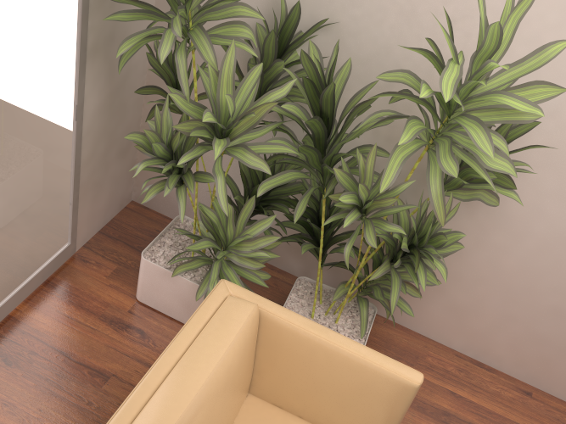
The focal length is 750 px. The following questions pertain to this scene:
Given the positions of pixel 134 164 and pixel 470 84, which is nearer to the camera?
pixel 470 84

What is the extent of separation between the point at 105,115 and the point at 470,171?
1779 mm

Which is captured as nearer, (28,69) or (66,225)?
(28,69)

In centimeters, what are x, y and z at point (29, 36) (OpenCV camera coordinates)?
(-97, -67, 283)

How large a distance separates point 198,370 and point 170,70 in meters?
1.36

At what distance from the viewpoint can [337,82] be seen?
314cm

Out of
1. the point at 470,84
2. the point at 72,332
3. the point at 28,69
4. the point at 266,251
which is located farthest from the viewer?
the point at 72,332

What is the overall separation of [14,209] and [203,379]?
1308mm

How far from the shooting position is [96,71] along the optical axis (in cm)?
343

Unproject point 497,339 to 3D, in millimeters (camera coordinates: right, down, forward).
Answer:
(1101, 661, 3937)

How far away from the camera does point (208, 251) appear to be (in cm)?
383

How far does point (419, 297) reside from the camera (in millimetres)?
3743

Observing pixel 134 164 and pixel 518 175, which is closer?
pixel 518 175

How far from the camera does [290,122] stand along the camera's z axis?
3.75m

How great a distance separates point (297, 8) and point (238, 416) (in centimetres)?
173

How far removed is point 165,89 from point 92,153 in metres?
0.53

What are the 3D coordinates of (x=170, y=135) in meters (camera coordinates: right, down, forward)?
(-0.48, -0.33, 3.19)

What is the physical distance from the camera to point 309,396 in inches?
116

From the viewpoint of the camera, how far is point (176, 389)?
2438 millimetres

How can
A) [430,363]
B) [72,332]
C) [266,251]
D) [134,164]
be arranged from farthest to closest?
[134,164] > [430,363] > [72,332] > [266,251]

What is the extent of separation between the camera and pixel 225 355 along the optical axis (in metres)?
2.60

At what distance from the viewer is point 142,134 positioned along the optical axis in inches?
123

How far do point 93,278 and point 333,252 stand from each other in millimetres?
1289
